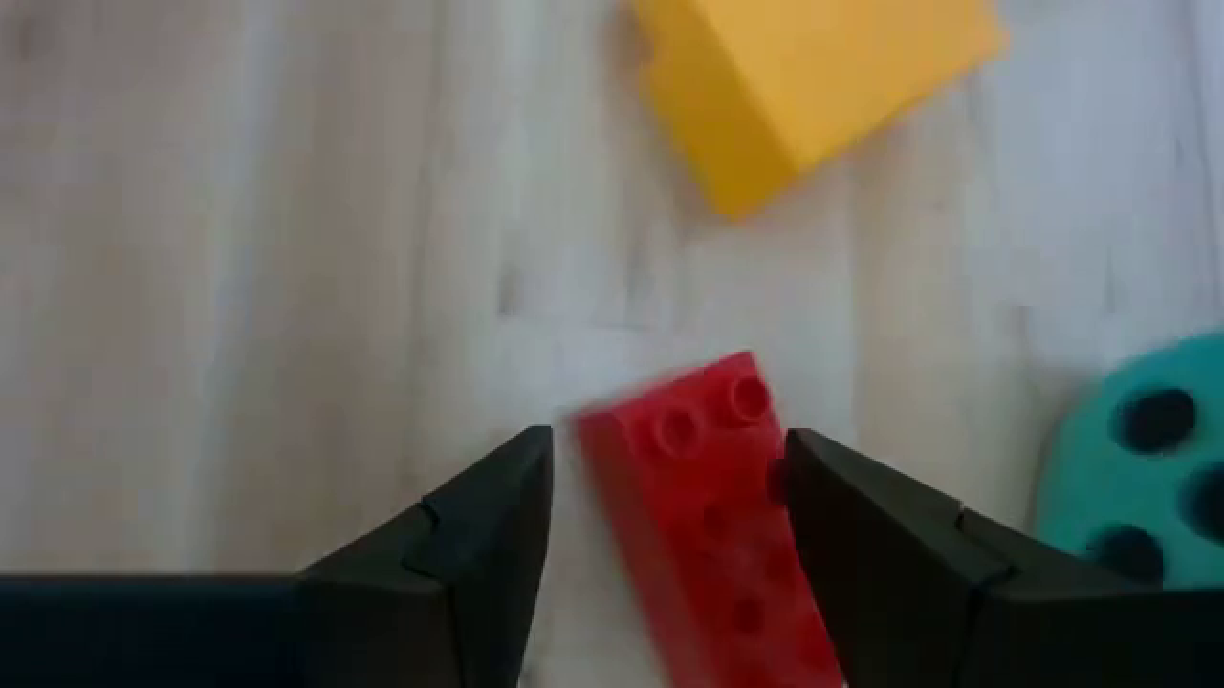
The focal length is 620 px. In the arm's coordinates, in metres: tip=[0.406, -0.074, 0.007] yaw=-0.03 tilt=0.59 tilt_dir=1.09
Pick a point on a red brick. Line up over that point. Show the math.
Red brick: at (712, 515)
Spot straight below the gripper: (671, 451)
Error right in the image ≈ 0.007 m
Error up in the image ≈ -0.011 m
Image right, in the arm's axes = (cos(yaw), sin(yaw)) = (cos(-0.03), sin(-0.03)) = (1.000, -0.030)
Image up, in the arm's axes = (-sin(yaw), cos(yaw)) = (0.030, 1.000)
Move = error right · image right + error up · image up = 0.007 · (1.000, -0.030) + (-0.011) · (0.030, 1.000) = (0.007, -0.011) m
Goal = tip + move = (0.406, -0.074) + (0.007, -0.011) = (0.413, -0.085) m
Distance to move = √(0.007² + (-0.011)²) = 0.013 m
Lined up already (within 0.02 m)? 0.013 < 0.02, so yes
